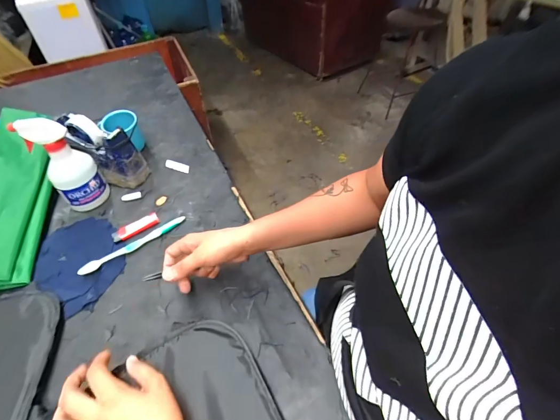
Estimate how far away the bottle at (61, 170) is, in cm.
54.4
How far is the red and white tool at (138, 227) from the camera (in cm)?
53.6
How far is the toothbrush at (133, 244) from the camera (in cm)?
50.7
